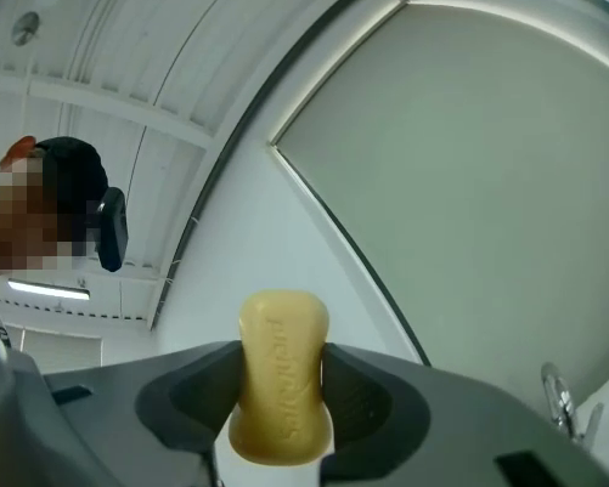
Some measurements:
point <305, 89> vs point <337, 338> nearer camera - point <337, 338>
viewer distance to point <456, 202> - 19.6 inches
farther from viewpoint point <207, 141> vs point <418, 298> - point <207, 141>
